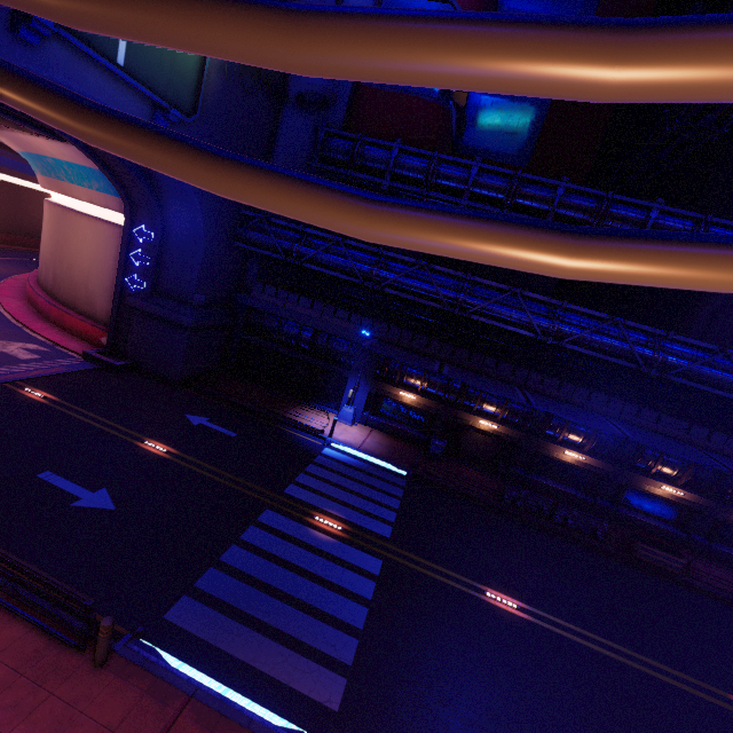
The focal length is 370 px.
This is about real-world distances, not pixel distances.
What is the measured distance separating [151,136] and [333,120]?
91.2ft

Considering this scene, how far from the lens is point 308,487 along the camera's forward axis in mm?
15594

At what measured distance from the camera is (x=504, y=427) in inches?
848

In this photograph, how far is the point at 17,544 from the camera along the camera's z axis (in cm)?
938

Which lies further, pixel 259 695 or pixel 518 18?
pixel 259 695

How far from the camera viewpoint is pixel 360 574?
11.8 metres

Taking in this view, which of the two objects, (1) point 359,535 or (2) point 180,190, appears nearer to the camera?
(1) point 359,535

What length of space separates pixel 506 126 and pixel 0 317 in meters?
39.1

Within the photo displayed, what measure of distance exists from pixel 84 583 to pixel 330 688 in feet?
21.1

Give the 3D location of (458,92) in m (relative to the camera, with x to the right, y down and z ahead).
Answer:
(6.53, -19.44, 25.97)

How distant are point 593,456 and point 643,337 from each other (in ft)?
23.2

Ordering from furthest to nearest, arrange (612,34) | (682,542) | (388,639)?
1. (682,542)
2. (388,639)
3. (612,34)

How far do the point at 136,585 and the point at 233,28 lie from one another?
11.9 m

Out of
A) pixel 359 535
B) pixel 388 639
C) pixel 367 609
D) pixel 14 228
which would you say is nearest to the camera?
pixel 388 639

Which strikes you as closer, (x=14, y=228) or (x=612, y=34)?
(x=612, y=34)

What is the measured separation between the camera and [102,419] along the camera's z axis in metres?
15.9

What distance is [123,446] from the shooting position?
47.7ft

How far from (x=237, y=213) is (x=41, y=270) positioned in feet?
58.0

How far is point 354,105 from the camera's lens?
24.8 meters

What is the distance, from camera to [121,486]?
490 inches

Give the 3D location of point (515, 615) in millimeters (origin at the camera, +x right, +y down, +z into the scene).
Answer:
(4932, 8220, 12094)

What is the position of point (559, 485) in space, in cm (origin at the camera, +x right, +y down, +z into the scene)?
(1144, 702, 2172)

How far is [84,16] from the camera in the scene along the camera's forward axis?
0.97 meters
